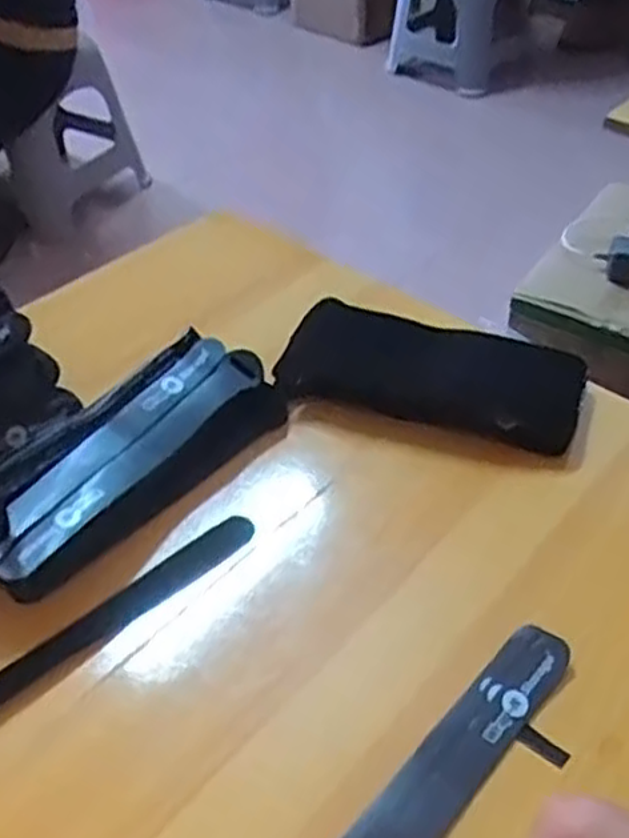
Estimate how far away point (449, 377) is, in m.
0.57
